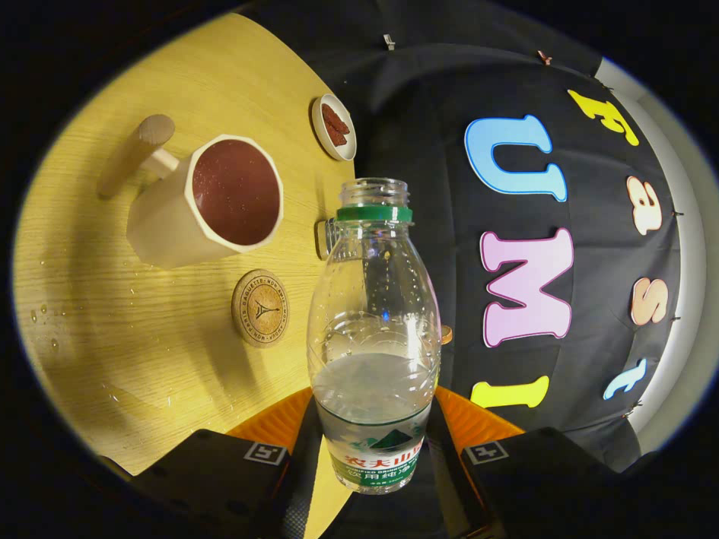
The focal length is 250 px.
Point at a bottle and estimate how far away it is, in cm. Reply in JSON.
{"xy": [375, 324], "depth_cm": 9.3}
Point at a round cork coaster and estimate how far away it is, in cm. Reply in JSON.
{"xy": [260, 305], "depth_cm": 24.8}
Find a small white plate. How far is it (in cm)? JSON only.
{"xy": [345, 156], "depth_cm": 54.4}
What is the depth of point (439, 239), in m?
0.63
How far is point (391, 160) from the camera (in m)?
0.63
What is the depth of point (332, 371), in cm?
9.6
